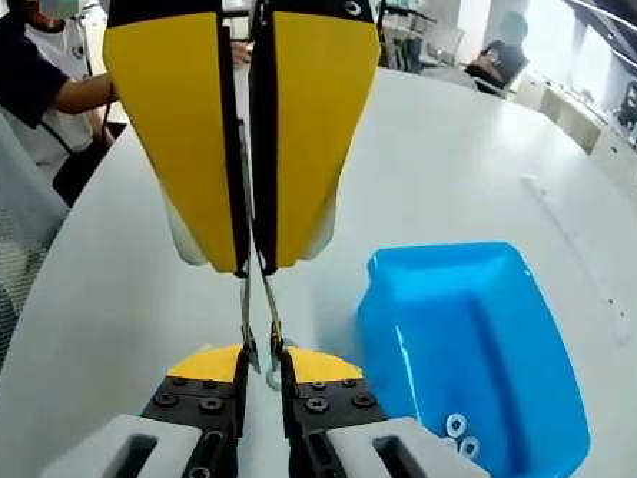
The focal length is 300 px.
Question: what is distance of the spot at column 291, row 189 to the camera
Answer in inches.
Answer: 2.0 in.

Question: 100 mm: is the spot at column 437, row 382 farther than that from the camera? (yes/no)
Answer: Yes.

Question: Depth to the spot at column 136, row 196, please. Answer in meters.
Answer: 0.231 m.

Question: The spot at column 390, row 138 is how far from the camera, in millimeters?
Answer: 379 mm.

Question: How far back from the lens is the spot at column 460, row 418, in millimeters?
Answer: 148 mm.

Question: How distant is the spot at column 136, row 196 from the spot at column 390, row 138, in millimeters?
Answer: 312 mm.

